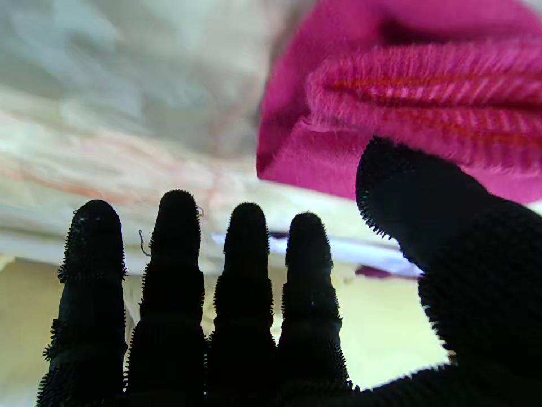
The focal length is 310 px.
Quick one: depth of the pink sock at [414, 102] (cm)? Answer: Looks like 8.7 centimeters.
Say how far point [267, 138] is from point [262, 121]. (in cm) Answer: About 1.0 centimeters apart.
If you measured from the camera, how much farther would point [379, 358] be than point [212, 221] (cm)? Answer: It's 27.5 centimeters deeper.
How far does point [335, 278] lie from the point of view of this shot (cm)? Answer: 57.4 centimeters, roughly.
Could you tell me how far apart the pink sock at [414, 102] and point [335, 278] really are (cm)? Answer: 51.9 centimeters
